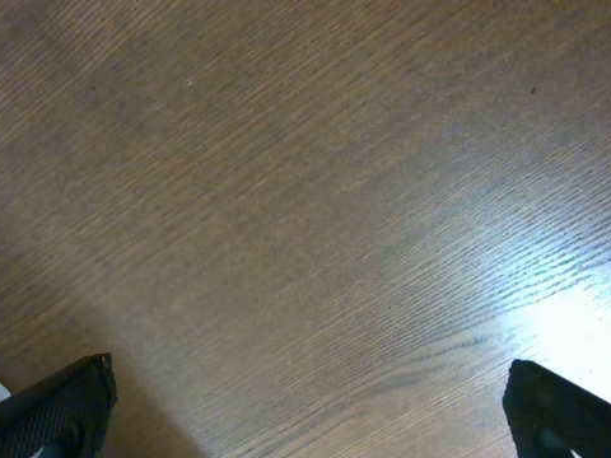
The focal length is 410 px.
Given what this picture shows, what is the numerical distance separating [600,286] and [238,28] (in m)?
0.259

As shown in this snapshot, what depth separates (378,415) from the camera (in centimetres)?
27.6

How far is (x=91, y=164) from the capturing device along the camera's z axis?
23.5cm

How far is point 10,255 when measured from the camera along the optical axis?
250 millimetres

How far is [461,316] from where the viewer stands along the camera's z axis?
0.256m

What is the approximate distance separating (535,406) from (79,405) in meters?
0.092

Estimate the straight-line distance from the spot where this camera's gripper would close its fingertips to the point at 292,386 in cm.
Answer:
18.9

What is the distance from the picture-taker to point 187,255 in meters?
0.248

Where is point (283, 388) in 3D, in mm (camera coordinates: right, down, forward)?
(-15, 105, 271)

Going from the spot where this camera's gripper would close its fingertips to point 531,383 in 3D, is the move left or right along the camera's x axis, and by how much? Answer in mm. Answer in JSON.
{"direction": "right", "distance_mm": 46}

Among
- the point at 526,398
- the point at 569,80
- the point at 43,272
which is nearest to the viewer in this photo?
the point at 526,398

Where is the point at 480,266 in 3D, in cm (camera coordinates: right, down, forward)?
(10.5, 2.3, 24.8)

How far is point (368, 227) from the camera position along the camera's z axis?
0.794 feet

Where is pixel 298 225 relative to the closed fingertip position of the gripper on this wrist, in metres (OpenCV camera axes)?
(-0.004, -0.036, 0.148)

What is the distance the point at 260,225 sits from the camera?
24.3cm

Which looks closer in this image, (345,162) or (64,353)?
(345,162)

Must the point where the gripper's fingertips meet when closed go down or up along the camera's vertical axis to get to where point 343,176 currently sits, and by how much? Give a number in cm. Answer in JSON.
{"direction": "up", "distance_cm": 6.4}

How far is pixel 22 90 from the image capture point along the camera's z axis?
225 millimetres

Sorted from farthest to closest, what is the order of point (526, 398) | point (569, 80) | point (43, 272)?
1. point (43, 272)
2. point (569, 80)
3. point (526, 398)

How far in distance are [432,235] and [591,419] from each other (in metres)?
0.180

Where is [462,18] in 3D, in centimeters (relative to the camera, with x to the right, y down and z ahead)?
(8.2, -10.9, 21.2)

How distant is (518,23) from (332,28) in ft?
0.318

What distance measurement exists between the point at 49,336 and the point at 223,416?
0.124 metres

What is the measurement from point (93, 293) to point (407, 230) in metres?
0.196

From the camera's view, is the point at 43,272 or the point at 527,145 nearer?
the point at 527,145

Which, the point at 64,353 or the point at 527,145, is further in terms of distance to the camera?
the point at 64,353

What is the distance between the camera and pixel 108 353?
26.6 cm
